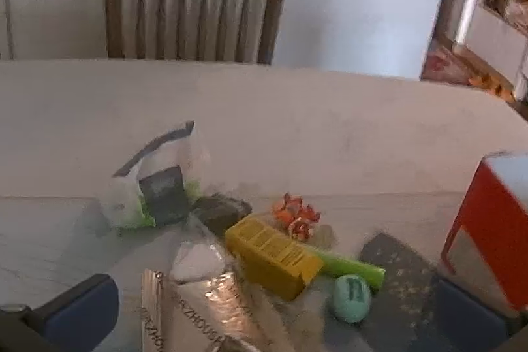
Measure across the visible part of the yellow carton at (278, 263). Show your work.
True size ≈ 7.7 cm
Edges: (226, 231), (310, 283)
Apparent size = √((310 − 226)² + (283 − 231)²) = 99 px
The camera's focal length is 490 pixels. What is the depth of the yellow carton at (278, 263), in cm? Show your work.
Depth = focal length × true size / apparent size = 490 × 7.7 / 99 = 38.1 cm
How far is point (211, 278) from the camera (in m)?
0.314
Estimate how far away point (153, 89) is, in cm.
61.2
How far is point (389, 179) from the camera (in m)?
0.522
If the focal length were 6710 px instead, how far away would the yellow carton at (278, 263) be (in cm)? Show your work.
Depth = focal length × true size / apparent size = 6710 × 7.7 / 99 = 521.9 cm
